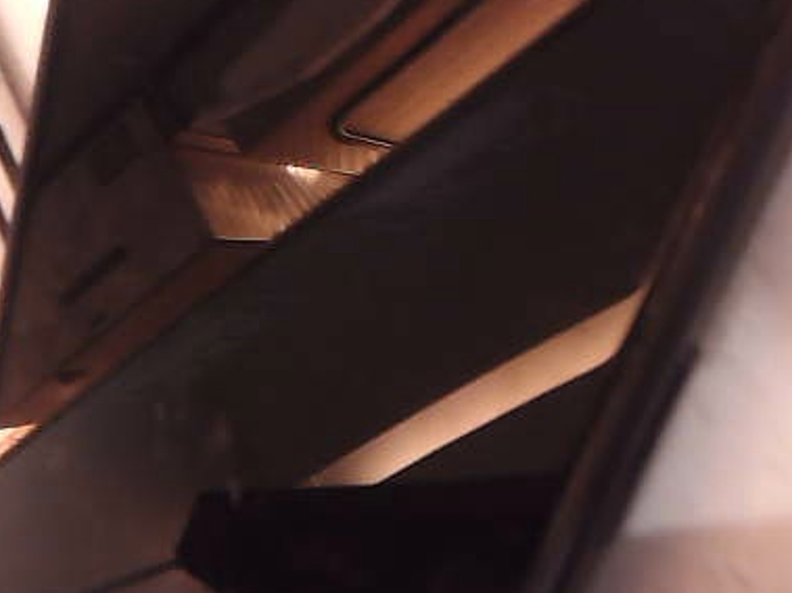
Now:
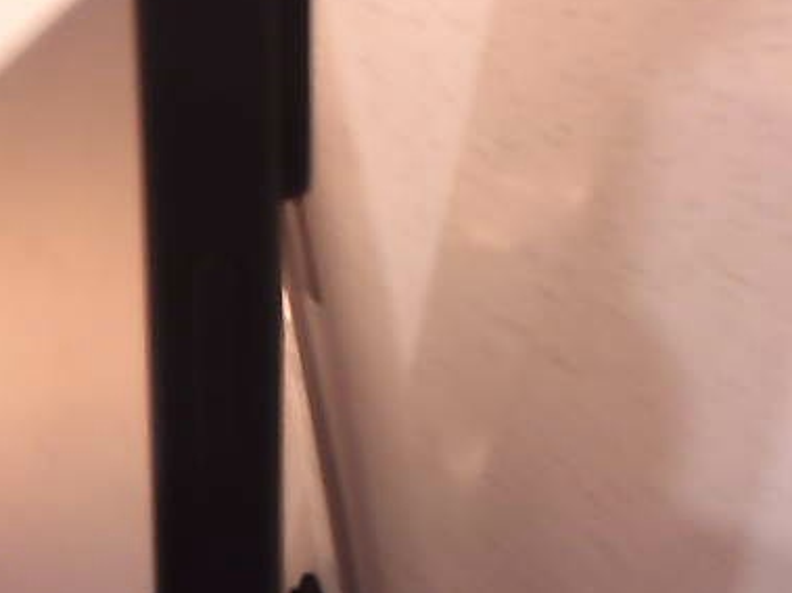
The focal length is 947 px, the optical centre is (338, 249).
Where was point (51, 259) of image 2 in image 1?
out of view
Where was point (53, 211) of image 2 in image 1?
out of view
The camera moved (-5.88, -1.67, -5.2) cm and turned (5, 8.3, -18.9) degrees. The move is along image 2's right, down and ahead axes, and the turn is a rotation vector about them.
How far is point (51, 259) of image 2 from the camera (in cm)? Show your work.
Same point in image 1: out of view, so can't triangulate
Estimated depth ≈ 23.6 cm
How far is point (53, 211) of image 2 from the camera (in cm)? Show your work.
Same point in image 1: out of view, so can't triangulate
Estimated depth ≈ 23.9 cm
